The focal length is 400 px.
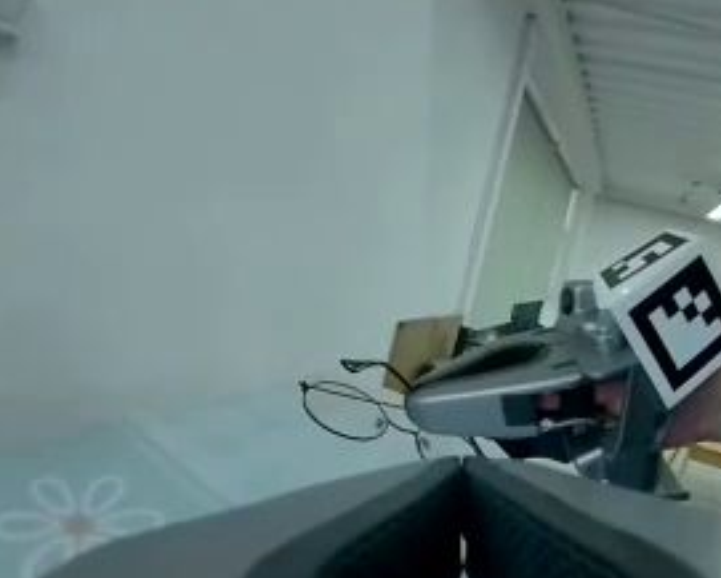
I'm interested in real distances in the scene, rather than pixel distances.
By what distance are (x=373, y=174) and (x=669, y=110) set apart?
2.736 meters

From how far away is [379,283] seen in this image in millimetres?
1367

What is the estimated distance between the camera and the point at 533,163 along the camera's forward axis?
9.404 feet

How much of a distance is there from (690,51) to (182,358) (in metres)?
2.842

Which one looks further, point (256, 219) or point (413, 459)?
point (256, 219)

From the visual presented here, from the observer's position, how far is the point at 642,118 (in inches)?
102.14

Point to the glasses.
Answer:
(349, 398)

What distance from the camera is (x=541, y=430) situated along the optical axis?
19.4 cm

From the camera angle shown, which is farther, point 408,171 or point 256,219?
point 408,171

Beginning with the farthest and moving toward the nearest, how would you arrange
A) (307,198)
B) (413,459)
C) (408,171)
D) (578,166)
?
(578,166) → (408,171) → (307,198) → (413,459)

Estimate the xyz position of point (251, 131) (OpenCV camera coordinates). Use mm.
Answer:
(-238, -324, 826)

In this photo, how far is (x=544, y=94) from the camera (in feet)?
8.331

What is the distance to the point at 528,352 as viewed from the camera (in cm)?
24.0

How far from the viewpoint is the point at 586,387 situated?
184 mm

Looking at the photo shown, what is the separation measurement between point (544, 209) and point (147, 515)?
3.712 metres

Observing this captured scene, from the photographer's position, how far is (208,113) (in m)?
0.739

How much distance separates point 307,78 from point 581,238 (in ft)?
13.650

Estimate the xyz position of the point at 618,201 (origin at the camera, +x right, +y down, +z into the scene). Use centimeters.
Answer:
(293.1, -101.5, 391.6)
